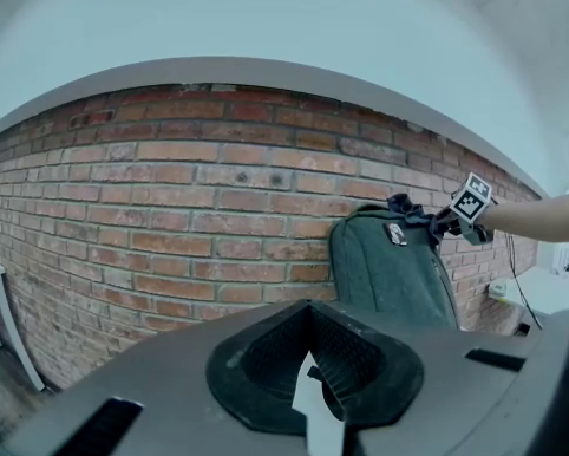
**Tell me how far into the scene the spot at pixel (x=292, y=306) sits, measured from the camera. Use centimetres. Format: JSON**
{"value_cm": 10.1}

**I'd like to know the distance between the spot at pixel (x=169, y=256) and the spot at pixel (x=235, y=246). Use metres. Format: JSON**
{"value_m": 0.176}

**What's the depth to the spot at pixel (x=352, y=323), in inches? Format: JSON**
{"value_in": 3.1}

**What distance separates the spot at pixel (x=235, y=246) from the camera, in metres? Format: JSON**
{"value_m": 0.431}

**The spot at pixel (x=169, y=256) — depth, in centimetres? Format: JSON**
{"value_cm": 41.5}

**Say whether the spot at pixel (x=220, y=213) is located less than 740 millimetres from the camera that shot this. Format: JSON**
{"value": true}

